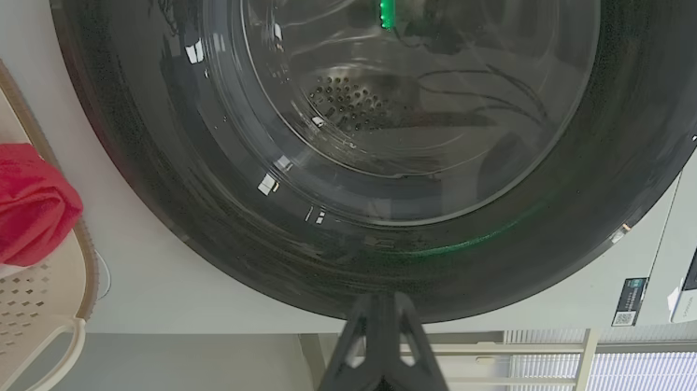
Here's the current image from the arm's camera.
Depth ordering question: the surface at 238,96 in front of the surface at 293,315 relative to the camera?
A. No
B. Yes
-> B.
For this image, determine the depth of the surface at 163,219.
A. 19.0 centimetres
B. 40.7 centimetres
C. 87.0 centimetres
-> B.
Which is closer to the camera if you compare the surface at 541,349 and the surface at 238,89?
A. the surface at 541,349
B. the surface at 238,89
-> B.
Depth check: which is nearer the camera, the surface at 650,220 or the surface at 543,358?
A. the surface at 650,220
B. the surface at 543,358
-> A.
